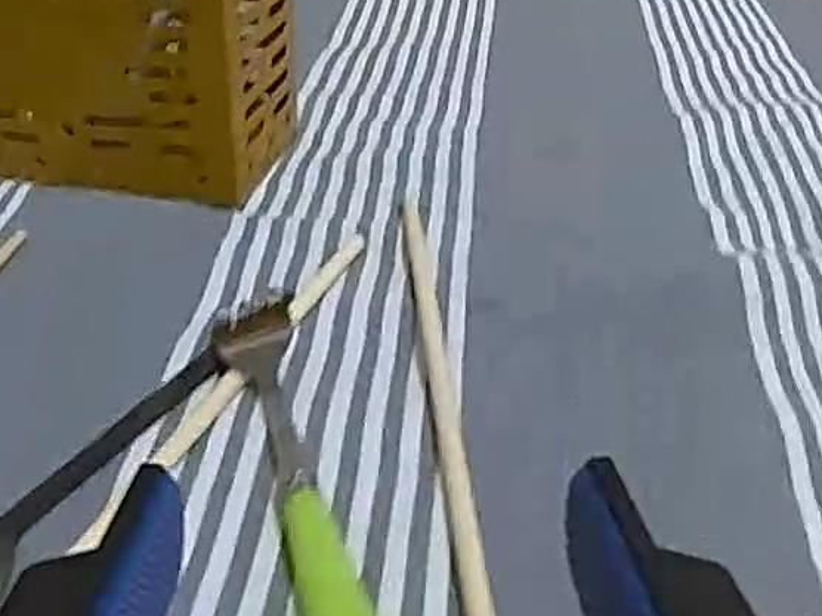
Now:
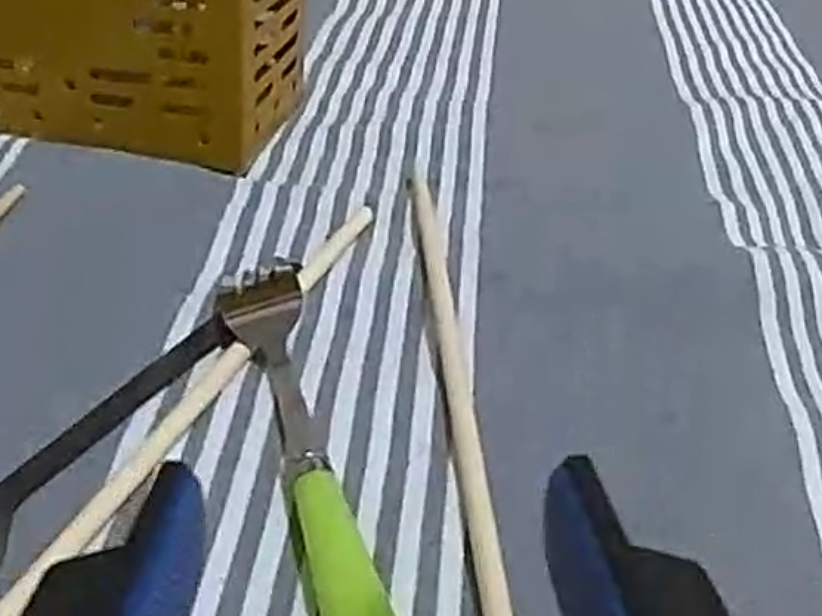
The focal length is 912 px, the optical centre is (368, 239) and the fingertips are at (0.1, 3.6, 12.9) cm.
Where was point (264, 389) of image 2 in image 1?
[257, 416]
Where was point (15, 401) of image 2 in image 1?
[20, 437]
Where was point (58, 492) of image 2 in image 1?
[58, 521]
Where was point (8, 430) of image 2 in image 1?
[12, 465]
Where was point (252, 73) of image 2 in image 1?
[242, 110]
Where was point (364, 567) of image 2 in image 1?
[351, 583]
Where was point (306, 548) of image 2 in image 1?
[295, 566]
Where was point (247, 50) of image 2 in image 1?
[236, 89]
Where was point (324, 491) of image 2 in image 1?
[312, 510]
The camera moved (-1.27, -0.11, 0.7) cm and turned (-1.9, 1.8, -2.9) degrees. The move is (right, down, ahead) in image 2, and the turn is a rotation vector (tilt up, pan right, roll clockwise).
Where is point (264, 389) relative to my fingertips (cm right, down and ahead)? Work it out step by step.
In image 1: (257, 416)
Lens distortion: small
Corrected for the turn = (257, 416) rotated by (1.9, -1.8, 2.9) degrees = (220, 379)
Shift in x = 220 - 264 = -44 px
Pixels from centre = 220 - 368 = -148 px
Depth = (focal length · move right - pixels from centre · move ahead) / shift = (912 · (-1.27) - (-148) · 0.7) / (-44) = (-1158.24 - (-103.6)) / (-44) = -1054.64 / (-44) = 24.0 cm
Right of the camera = (x - centre x) · depth / focal length = (264 - 368) · 24.0 / 912 = -2.7 cm
Down from the camera = (y - centre y) · depth / focal length = (389 - 239) · 24.0 / 912 = 3.9 cm
Offset = (right, down, depth) - fingertips = (-2.7, 3.9, 24.0) - (0.1, 3.6, 12.9) = (-2.8, 0.3, 11.1) cm
Would closing now pinch that exact spot? no
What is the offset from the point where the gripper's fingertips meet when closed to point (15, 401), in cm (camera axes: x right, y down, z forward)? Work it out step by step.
In image 1: (20, 437)
Lens distortion: too large to triangulate
Depth by eye ≈ 22.7 cm
Right of the camera ≈ -9.4 cm
Down from the camera ≈ 4.3 cm
Offset = (right, down, depth) - fingertips = (-9.4, 4.3, 22.7) - (0.1, 3.6, 12.9) = (-9.5, 0.7, 9.8) cm
Would closing now pinch that exact spot? no
